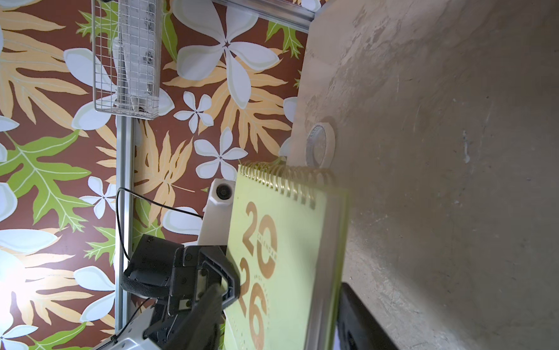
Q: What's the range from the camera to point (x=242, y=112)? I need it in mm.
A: It's 590 mm away.
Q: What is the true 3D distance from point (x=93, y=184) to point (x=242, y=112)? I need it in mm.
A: Straight line: 413 mm.
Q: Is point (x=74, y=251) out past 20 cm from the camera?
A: yes
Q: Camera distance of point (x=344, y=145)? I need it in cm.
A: 34.2 cm from the camera.
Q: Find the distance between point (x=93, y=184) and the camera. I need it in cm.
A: 52.6 cm, roughly.
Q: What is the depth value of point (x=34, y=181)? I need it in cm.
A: 48.9 cm, roughly.
